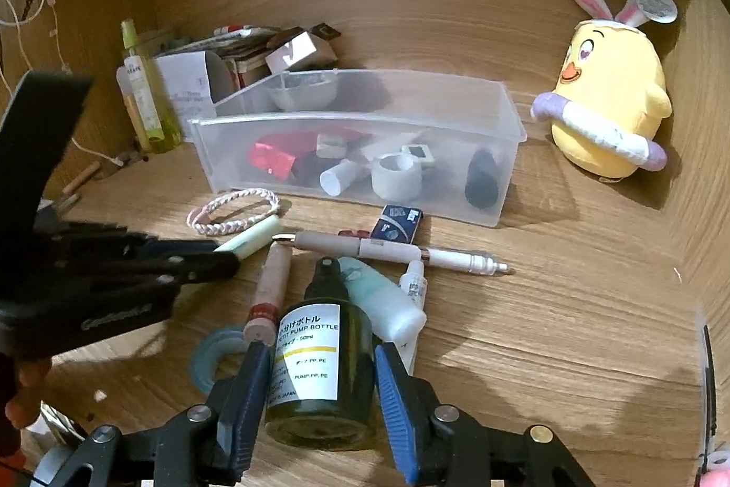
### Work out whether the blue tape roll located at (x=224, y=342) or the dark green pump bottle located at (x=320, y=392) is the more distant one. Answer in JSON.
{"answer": "blue tape roll"}

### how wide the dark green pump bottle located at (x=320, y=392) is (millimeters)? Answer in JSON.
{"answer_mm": 35}

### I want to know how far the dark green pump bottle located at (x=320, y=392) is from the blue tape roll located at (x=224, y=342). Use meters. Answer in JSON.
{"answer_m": 0.073}

